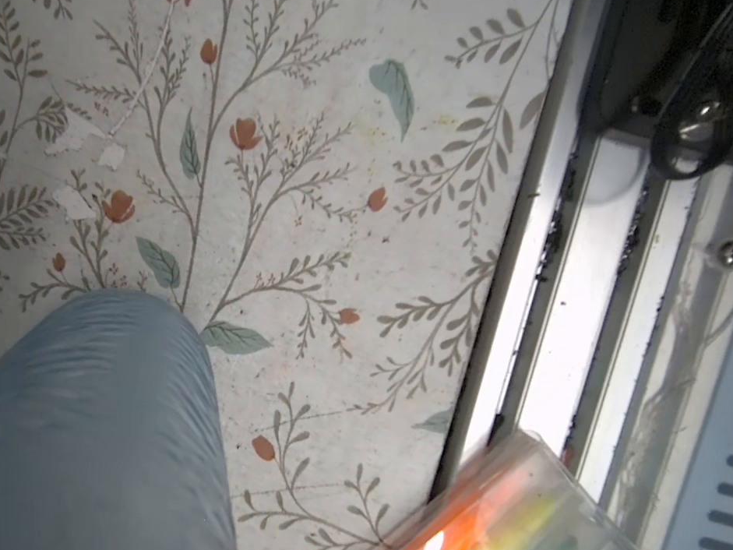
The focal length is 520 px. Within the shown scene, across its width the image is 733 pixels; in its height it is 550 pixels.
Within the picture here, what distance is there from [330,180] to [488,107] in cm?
6.5

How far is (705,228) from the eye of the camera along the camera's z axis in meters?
0.24

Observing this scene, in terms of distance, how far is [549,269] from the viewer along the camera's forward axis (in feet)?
0.76

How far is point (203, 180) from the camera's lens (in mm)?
203

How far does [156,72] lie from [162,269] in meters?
0.07

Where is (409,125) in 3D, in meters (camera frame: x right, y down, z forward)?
(0.013, -0.053, 0.219)

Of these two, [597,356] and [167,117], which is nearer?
[167,117]

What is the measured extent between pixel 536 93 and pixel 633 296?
0.08 metres

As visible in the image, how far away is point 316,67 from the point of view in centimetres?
21.2

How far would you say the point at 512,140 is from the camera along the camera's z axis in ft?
0.74

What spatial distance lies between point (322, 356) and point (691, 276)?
0.475 ft

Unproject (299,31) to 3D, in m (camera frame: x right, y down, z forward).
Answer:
(-0.028, -0.087, 0.210)

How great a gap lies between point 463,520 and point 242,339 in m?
0.11

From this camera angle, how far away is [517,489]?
0.21 meters

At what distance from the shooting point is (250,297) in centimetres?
20.6

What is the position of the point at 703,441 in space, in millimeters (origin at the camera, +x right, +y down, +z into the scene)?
(129, 64, 241)

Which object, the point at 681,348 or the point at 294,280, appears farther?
the point at 681,348

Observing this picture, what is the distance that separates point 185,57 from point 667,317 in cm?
21.0

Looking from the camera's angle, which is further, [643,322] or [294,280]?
[643,322]

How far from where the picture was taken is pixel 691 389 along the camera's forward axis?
9.42 inches

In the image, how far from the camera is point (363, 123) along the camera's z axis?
0.21 metres
